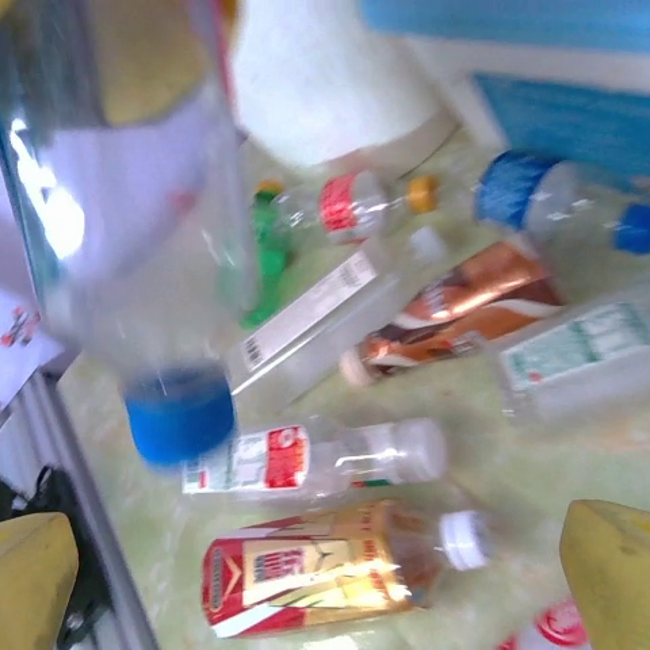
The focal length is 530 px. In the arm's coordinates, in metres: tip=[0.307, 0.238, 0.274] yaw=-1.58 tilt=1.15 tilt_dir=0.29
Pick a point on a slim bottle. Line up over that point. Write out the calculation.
Slim bottle: at (310, 318)
Spot straight below the gripper: (601, 636)
Error right in the image: about -0.130 m
Error up in the image: about 0.220 m
Image right, in the arm's axes = (cos(yaw), sin(yaw)) = (cos(-1.58), sin(-1.58)) = (-0.009, -1.000)
Image up, in the arm's axes = (-sin(yaw), cos(yaw)) = (1.000, -0.009)
Move = error right * image right + error up * image up = -0.130 * (-0.009, -1.000) + 0.220 * (1.000, -0.009) = (0.221, 0.128) m
New position = tip + move = (0.307, 0.238) + (0.221, 0.128) = (0.528, 0.366) m
Distance to move = sqrt(0.221^2 + 0.128^2) = 0.255 m
Lined up already (within 0.02 m)? 0.255 >= 0.02, so no
